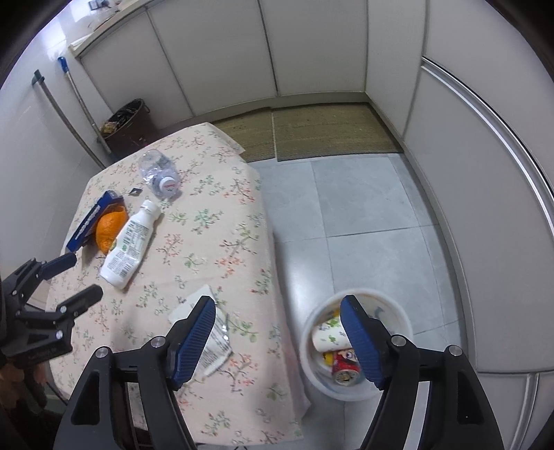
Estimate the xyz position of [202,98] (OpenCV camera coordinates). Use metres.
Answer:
(-0.331, -0.630, 0.730)

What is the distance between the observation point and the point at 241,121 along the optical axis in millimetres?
853

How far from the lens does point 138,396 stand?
0.673 ft

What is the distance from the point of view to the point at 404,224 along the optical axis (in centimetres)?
53.5

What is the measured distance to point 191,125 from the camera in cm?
85.2

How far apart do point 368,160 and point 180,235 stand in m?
0.638

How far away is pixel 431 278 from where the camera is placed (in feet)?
1.504

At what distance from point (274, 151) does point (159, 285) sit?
61.4cm

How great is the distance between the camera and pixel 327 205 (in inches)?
23.51

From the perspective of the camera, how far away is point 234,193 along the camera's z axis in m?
0.331

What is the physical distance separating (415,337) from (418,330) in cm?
1.9

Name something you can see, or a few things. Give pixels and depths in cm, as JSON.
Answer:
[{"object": "white bin", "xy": [398, 313], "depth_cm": 29.1}, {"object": "paper cup", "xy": [327, 338], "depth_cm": 32.3}, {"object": "red can", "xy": [343, 370], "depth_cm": 29.5}, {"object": "flowered table", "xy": [215, 222], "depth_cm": 31.4}, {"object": "crumpled wrapper", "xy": [216, 341], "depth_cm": 23.2}]

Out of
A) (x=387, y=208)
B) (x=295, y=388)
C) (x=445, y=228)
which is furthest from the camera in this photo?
(x=387, y=208)

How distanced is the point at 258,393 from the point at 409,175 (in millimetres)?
740

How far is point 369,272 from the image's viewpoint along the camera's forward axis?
49.8 cm

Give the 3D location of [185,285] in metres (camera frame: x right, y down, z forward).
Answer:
(-0.131, 0.060, 0.277)

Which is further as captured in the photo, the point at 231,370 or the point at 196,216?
the point at 196,216
